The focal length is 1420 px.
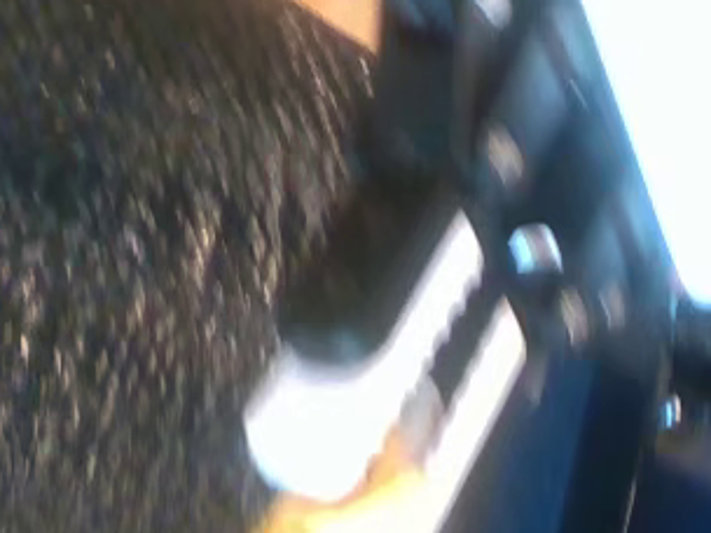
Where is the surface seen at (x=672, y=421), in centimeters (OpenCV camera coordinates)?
(15.5, 7.6, 69.6)

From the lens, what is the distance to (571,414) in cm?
70.2

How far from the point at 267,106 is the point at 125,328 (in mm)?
106

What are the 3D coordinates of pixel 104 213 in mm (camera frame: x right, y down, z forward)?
(-91, -19, 519)

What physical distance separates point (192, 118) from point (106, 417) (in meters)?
0.117

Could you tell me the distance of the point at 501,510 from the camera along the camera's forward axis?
66.8 centimetres

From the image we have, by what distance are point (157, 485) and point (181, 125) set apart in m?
0.135

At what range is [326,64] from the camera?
0.576 meters

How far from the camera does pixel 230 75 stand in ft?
1.809

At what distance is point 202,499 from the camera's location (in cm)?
53.2

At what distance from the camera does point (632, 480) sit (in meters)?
0.677

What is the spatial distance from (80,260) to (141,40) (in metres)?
0.085

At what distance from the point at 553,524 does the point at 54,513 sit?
0.277 meters

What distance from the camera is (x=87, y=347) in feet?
1.679

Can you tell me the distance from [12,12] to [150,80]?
5.5 cm

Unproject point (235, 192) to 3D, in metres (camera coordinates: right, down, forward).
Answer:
(-0.046, -0.028, 0.549)

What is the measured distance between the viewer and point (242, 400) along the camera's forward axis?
1.787ft

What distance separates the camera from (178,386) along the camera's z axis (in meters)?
0.530
